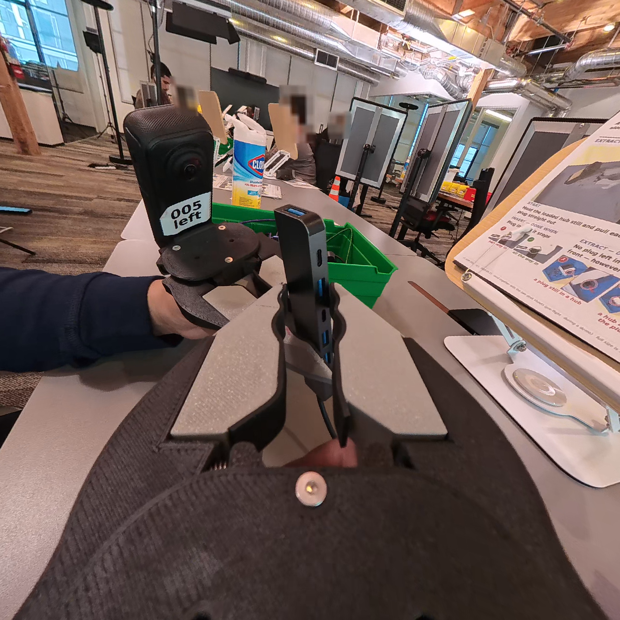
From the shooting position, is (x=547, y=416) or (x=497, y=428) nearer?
(x=497, y=428)

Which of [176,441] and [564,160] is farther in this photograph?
[564,160]

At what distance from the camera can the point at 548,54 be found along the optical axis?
4.494m

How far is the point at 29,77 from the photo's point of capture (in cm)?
435.1

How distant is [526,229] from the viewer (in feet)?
1.056

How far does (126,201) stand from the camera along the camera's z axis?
9.516 feet

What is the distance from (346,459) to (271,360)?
193 mm

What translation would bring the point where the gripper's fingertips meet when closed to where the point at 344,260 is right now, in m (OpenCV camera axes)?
(0.069, -0.084, 0.365)

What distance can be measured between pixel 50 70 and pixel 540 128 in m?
7.719

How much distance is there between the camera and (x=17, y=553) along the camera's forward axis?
15.1 cm

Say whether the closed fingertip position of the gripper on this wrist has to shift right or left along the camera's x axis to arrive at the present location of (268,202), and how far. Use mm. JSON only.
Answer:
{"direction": "left", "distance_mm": 156}

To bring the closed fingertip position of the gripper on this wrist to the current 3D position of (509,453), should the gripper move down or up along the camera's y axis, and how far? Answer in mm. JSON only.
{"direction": "down", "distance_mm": 47}

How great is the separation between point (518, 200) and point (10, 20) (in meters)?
7.972

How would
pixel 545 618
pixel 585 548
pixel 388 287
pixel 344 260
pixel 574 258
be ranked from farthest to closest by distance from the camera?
pixel 388 287
pixel 344 260
pixel 574 258
pixel 585 548
pixel 545 618

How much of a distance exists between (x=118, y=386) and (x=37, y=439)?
0.062 meters

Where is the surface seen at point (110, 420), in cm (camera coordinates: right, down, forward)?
(-17.0, 9.4, 22.1)

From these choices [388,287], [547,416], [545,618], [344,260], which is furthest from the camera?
[388,287]

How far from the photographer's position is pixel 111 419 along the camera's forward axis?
22.3cm

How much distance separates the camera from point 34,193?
2.598m

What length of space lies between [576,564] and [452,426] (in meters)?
0.276

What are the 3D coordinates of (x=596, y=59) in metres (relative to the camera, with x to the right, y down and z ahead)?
(4.224, -3.687, 3.834)

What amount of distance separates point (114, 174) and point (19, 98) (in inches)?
52.95

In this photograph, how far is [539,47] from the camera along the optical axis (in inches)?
175.52

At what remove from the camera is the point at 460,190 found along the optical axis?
2724mm

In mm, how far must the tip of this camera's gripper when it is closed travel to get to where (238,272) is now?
73

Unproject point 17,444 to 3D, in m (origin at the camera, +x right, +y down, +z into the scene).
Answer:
(-0.218, 0.100, 0.194)

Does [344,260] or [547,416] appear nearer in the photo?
[547,416]
